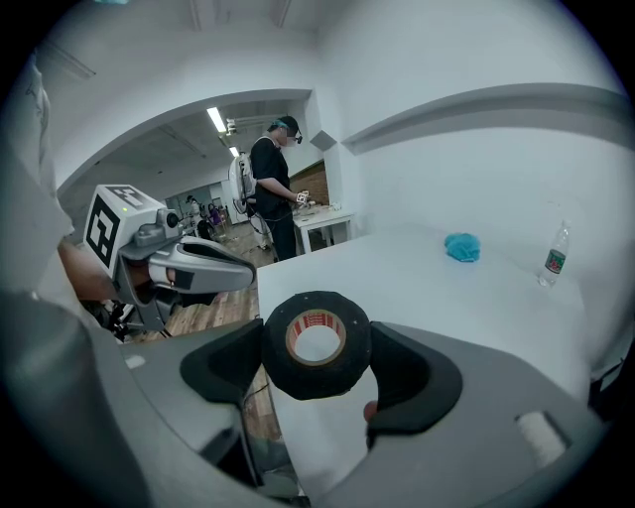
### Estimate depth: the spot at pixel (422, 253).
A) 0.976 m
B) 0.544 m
B) 0.544 m

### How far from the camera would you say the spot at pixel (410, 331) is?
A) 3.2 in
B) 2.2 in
A) 3.2 in

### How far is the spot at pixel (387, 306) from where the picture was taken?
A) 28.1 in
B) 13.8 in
B) 13.8 in

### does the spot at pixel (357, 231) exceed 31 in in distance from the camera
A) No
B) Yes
B) Yes

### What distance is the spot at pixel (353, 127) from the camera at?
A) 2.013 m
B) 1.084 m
B) 1.084 m

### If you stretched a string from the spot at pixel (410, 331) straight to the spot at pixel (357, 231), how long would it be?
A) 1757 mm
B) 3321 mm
A) 1757 mm

